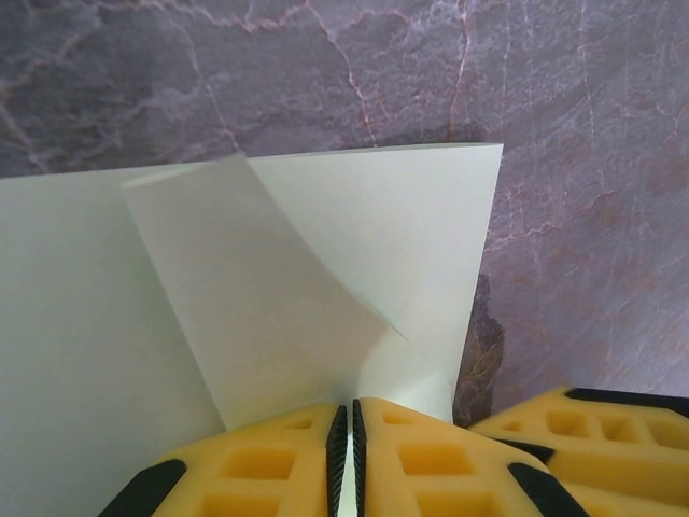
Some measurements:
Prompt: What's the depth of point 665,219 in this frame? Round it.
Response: ~16 cm.

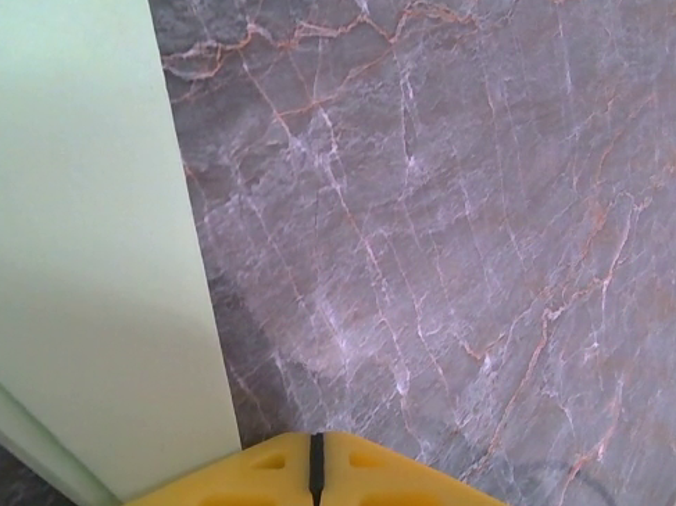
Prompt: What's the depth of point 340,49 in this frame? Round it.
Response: ~9 cm.

